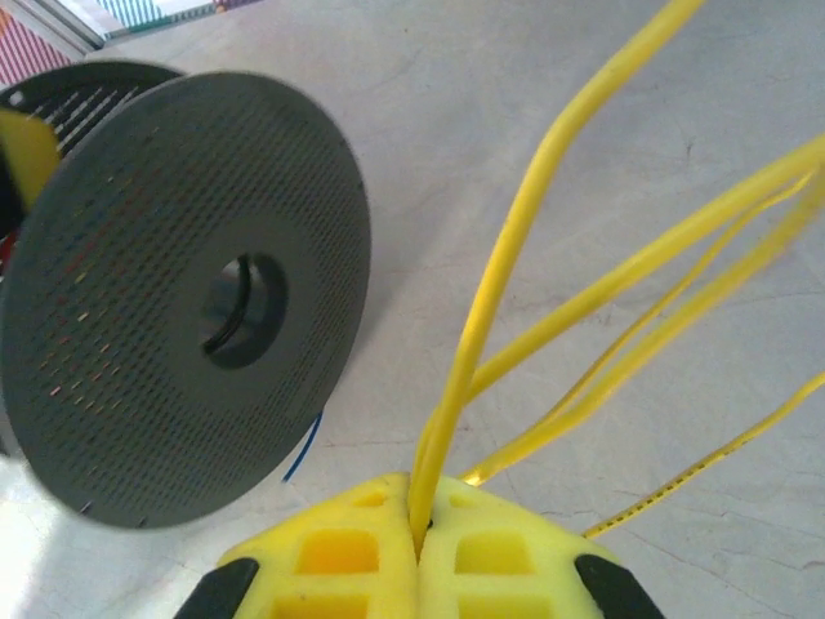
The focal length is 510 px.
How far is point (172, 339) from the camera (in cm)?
19.6
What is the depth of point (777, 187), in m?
0.28
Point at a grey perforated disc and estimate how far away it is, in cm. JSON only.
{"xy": [145, 431], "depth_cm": 19.8}
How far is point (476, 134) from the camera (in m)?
0.38
